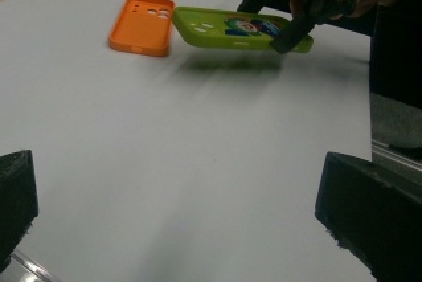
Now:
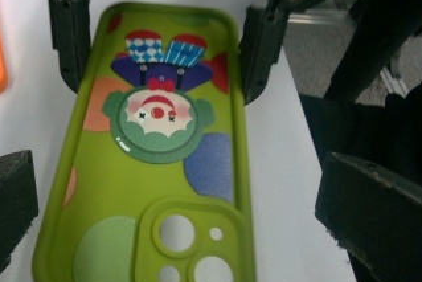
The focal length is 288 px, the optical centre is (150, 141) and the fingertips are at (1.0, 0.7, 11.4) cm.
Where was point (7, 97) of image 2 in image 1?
[163, 59]
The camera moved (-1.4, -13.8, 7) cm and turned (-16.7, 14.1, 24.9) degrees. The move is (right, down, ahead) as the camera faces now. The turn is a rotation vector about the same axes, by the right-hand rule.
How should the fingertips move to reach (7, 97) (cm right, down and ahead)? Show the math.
In image 1: (163, 59)
Lens distortion: small
With the camera's turn undone = (163, 59) rotated by (16.7, -14.1, -24.9) degrees = (27, -26)
Shift in y = -26 - 97 = -123 px
Pixels from centre = -26 - 141 = -167 px
Depth = (focal length * move down - pixels from centre * move ahead) / shift = (288 * (-13.8) - (-167) * 7) / (-123) = (-3974.4 - (-1169)) / (-123) = -2805.4 / (-123) = 22.8 cm
Right of the camera ≈ -11.5 cm
Down from the camera ≈ -3.6 cm
Offset = (right, down, depth) - fingertips = (-11.5, -3.6, 22.8) - (1.0, 0.7, 11.4) = (-12.5, -4.3, 11.4) cm
Between the fingers? no
